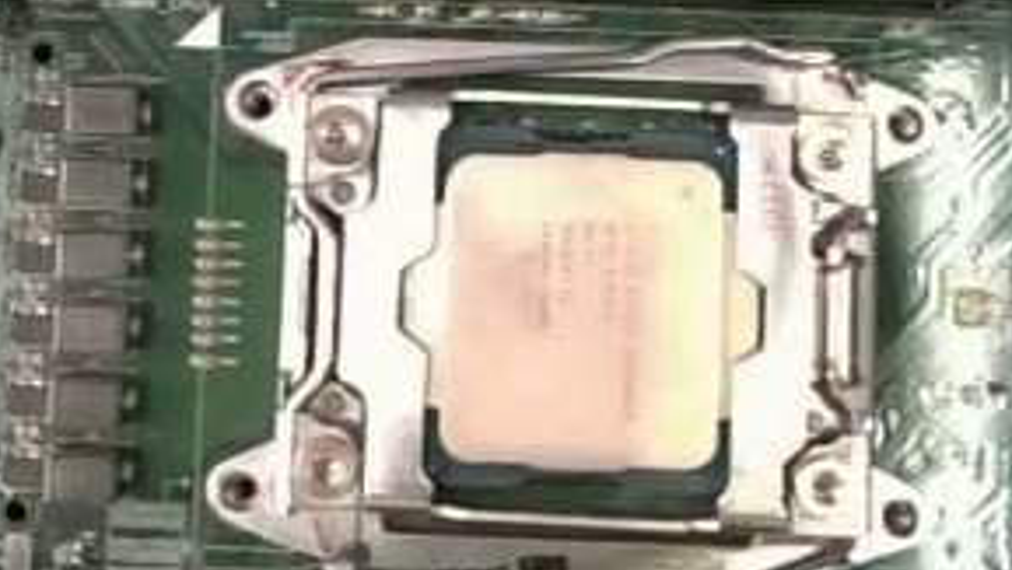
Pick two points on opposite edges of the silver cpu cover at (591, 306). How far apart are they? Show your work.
True span ~ 8.2 cm
Edge pixels: (286, 293), (870, 318)
Apparent span = sqrt((870 - 286)**2 + (318 - 293)**2) = 585 px
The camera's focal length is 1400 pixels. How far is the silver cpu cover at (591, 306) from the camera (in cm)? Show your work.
Distance = focal length * true span / apparent span = 1400 * 8.2 / 585 = 19.6 cm
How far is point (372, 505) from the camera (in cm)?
19.2
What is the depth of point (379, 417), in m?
0.193
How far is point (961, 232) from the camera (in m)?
0.201
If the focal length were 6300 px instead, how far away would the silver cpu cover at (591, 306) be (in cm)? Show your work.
Distance = focal length * true span / apparent span = 6300 * 8.2 / 585 = 88.3 cm
